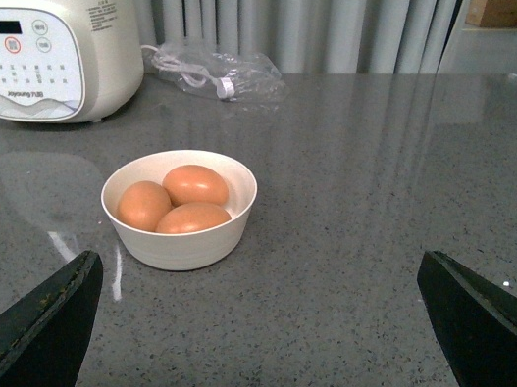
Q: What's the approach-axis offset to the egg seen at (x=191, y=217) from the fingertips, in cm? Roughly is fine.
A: Roughly 14 centimetres.
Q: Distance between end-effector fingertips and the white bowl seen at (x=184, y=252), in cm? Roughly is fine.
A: Roughly 17 centimetres.
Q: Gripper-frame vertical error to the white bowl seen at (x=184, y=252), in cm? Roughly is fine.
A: 11 centimetres down.
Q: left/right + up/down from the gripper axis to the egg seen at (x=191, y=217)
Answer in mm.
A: 29 millimetres to the left, then 93 millimetres down.
